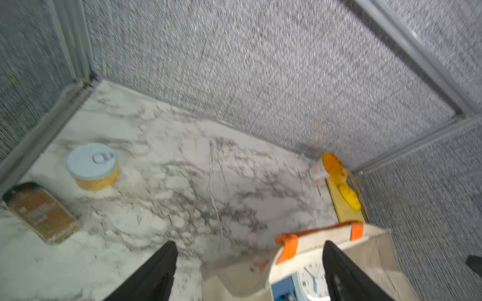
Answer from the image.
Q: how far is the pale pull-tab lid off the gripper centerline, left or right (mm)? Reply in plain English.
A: Close to 295 mm left.
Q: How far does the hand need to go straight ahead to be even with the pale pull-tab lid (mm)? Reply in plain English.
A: About 211 mm, forward only.
